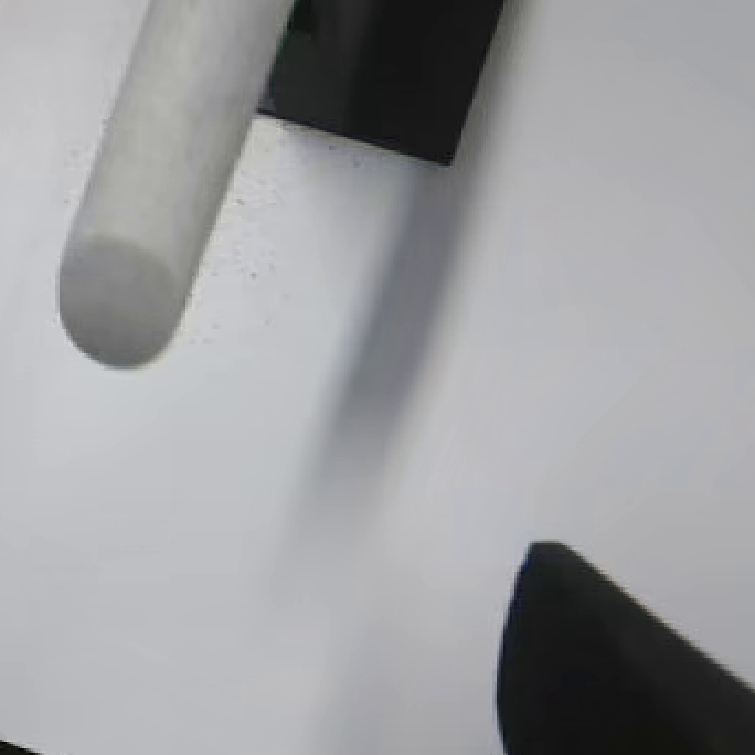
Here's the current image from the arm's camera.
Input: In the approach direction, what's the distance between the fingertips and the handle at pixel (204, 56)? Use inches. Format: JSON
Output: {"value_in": 2.1}
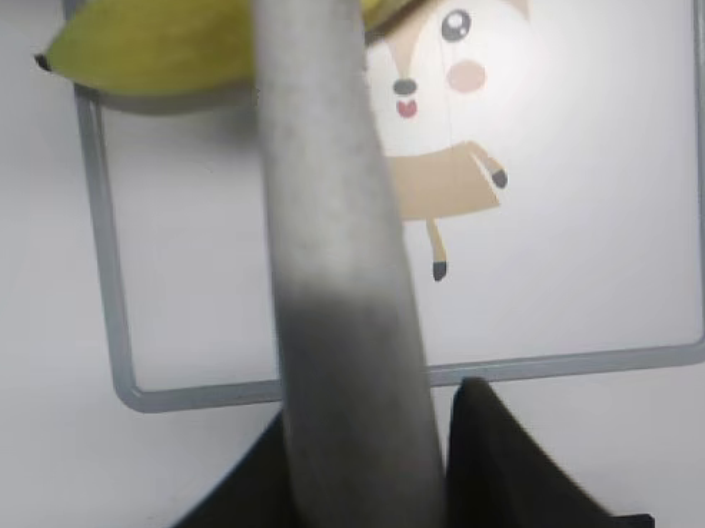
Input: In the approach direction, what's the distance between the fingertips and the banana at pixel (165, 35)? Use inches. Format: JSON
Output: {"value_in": 5.1}
